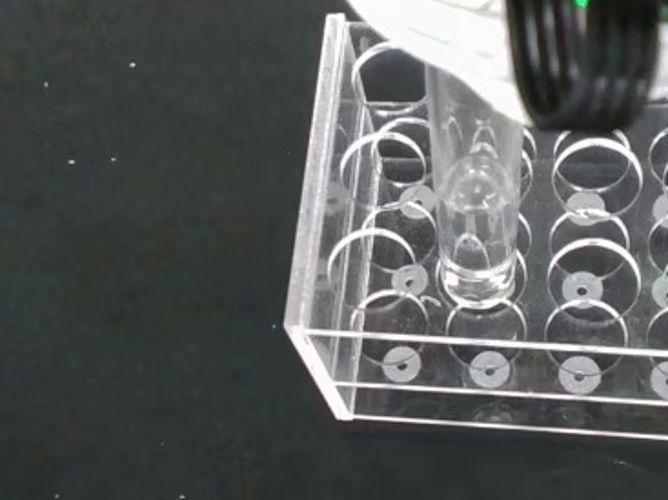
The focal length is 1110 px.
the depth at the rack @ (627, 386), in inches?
I'd say 11.4 in.
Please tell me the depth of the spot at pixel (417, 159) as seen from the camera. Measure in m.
0.324 m or so.
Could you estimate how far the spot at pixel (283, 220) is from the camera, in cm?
32.6 cm, roughly.
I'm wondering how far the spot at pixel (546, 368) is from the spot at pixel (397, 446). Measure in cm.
~4.5 cm
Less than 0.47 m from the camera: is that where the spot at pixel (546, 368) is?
yes
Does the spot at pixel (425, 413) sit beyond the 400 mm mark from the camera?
no
